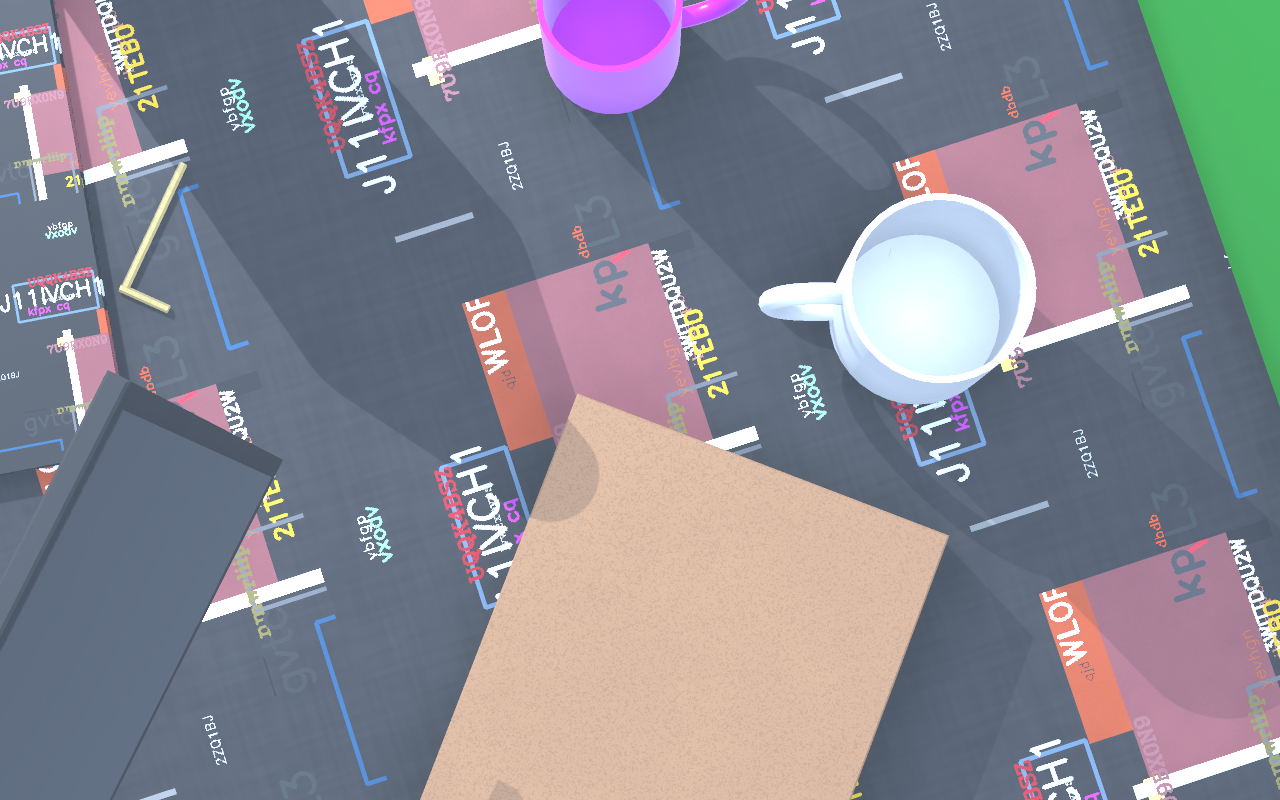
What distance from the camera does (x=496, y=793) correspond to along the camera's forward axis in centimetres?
131.5

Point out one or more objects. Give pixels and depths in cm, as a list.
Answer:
- mug [922,298]: 136.8 cm

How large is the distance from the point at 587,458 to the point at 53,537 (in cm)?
49.1

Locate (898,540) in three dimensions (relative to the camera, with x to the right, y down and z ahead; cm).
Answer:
(12.2, 6.7, 132.5)

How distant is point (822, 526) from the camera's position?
52.20 inches

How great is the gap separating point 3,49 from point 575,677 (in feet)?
1.370

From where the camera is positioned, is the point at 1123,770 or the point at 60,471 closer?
the point at 60,471

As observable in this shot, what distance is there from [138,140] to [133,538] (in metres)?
0.440

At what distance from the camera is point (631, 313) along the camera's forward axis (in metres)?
1.372

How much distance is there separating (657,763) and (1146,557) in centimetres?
26.0

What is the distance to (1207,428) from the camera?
1.366 meters

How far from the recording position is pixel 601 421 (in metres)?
1.330

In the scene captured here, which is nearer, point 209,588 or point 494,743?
point 209,588

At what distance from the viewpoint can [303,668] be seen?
1357 millimetres

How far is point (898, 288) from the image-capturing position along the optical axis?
1.369 meters

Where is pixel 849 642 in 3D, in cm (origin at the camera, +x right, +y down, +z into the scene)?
(9.9, 11.5, 132.1)

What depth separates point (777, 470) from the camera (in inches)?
52.31

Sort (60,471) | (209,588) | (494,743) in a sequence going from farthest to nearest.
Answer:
(494,743)
(209,588)
(60,471)
